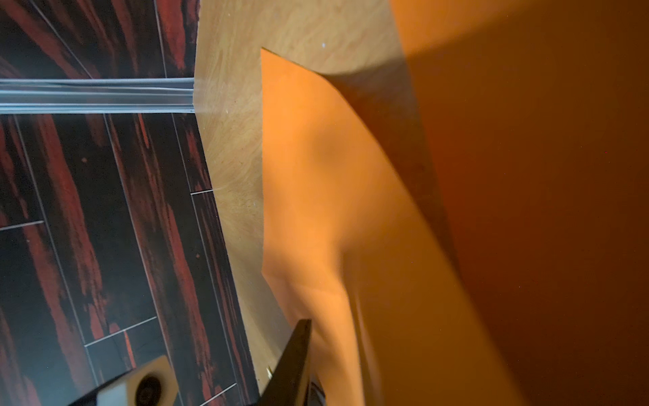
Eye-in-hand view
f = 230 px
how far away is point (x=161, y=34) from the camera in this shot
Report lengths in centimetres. 34.7 centimetres, roughly.
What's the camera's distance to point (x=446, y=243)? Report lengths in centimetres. It's roughly 6.0 centimetres from the lens.
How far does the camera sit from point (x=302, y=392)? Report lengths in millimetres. That's 74 millimetres.
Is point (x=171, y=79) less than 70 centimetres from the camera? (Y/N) Y
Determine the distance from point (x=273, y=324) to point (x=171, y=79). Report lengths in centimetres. Somewhere around 50.9 centimetres.
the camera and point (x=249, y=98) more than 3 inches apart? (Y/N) Y
